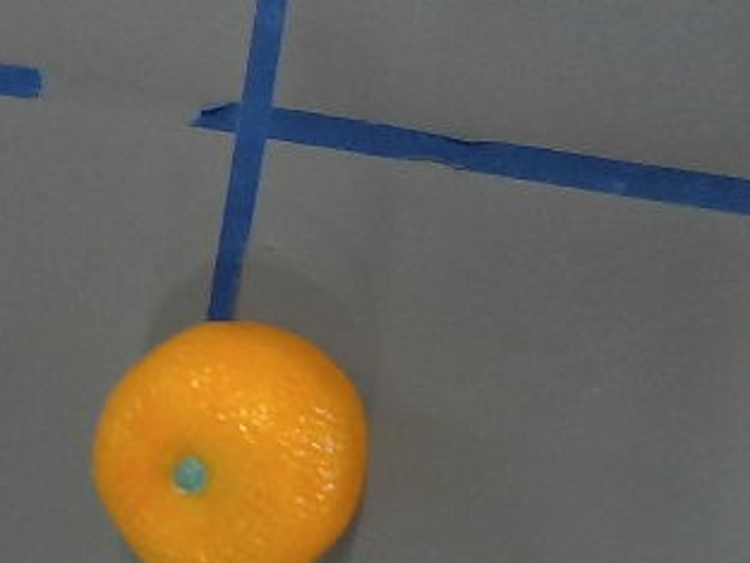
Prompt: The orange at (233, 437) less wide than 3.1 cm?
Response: no

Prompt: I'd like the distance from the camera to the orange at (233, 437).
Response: 11.3 in or so.

